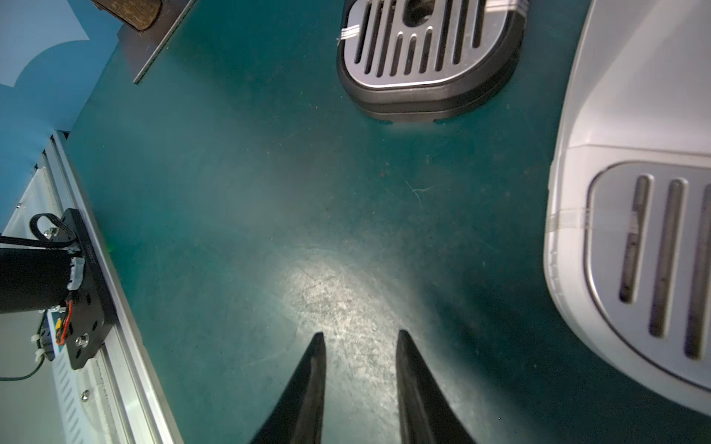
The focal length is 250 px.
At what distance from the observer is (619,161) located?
0.106 meters

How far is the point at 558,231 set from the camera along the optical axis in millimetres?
112

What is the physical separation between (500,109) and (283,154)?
16.1cm

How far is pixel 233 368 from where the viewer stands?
191 mm

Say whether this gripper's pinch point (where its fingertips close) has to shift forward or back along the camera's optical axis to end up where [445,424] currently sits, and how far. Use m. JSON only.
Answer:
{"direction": "back", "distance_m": 0.034}

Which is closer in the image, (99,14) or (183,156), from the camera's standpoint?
(183,156)

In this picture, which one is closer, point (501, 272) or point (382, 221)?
point (501, 272)

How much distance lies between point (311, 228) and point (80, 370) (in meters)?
0.311

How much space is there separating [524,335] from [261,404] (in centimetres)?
17.2

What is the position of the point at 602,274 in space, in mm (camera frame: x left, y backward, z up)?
(-102, -102, -23)

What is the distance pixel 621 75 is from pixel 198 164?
316 millimetres

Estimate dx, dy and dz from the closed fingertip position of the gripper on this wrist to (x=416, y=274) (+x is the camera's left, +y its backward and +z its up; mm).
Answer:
(-37, -55, 17)

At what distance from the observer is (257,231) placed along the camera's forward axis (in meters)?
0.208

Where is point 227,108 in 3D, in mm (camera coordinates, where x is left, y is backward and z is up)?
(129, -255, 102)

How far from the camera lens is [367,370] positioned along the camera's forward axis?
0.493 feet

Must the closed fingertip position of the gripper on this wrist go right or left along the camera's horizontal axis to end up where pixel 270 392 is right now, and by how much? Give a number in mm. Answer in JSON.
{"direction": "left", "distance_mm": 59}

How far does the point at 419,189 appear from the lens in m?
0.159

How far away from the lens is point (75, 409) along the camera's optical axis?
25.6cm

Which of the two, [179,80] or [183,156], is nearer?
[183,156]

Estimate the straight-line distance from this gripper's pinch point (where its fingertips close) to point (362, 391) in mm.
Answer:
72

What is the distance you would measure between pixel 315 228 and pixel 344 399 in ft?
0.342

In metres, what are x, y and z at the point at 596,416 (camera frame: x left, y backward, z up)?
(-0.105, -0.108, -0.082)

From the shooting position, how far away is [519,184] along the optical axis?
137mm

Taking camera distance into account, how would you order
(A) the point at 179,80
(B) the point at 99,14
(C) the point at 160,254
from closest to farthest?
(C) the point at 160,254
(A) the point at 179,80
(B) the point at 99,14

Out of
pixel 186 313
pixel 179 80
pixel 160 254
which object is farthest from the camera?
pixel 179 80

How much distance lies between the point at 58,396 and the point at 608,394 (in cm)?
47.8

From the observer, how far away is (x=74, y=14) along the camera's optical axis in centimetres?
38.0
